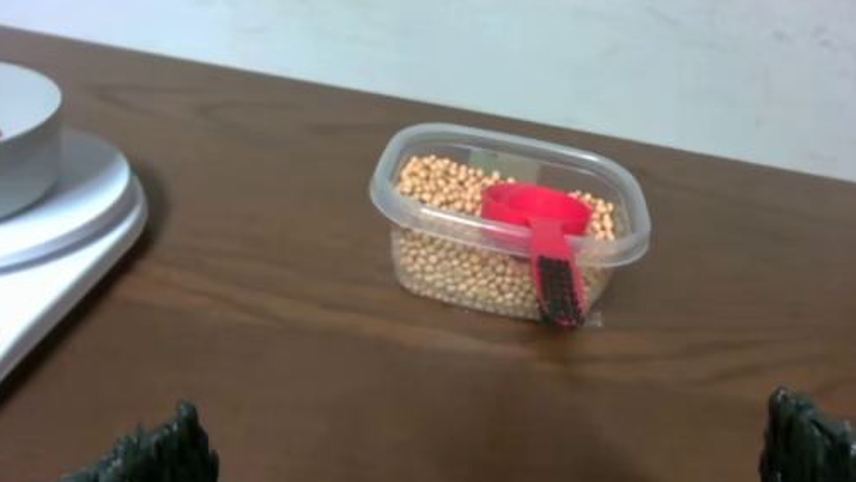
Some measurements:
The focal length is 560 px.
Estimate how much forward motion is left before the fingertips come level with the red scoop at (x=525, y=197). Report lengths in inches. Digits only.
10.4
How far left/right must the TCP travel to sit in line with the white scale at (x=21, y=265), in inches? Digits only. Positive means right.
-9.1
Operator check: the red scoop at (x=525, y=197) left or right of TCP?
right
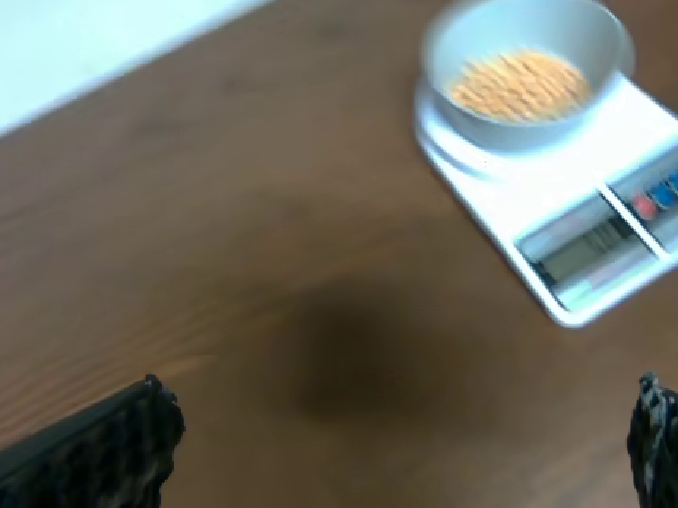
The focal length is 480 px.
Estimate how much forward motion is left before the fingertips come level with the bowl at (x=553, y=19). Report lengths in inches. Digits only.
11.3
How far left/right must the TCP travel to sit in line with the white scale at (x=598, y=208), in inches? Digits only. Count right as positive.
+4.8
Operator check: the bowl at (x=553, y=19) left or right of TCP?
right
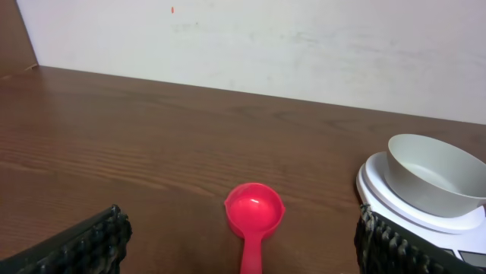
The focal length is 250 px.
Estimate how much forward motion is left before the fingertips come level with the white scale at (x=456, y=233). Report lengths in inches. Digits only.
5.1
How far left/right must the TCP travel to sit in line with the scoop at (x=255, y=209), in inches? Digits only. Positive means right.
+0.5
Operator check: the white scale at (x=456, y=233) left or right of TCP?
right
